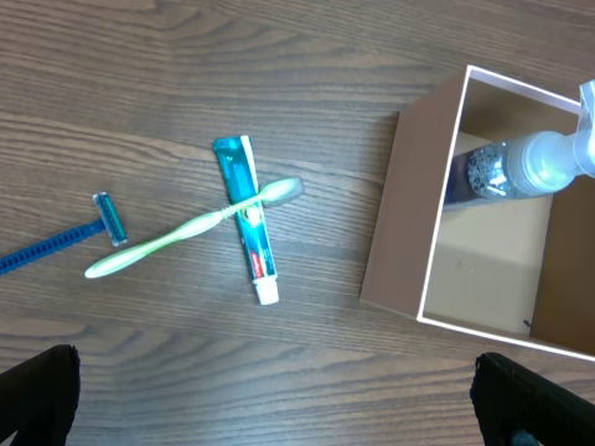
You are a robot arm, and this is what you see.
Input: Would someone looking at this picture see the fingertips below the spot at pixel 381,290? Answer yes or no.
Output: yes
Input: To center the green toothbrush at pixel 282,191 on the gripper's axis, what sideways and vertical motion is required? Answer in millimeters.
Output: right 3 millimeters / down 52 millimeters
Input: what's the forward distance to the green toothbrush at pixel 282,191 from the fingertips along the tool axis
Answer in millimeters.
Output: 246 millimeters
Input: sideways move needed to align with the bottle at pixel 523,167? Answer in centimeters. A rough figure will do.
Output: right 16 centimeters
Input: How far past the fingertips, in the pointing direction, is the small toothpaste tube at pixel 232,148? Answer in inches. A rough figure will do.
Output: 11 inches
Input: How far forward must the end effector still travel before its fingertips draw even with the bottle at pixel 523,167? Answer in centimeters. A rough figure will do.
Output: 18 centimeters
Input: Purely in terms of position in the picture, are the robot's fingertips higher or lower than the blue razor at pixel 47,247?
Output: lower
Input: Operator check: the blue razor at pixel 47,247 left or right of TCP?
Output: left
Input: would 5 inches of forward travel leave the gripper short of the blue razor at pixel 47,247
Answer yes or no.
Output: yes
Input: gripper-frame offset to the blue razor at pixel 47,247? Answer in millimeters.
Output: left 182 millimeters / down 83 millimeters / forward 205 millimeters
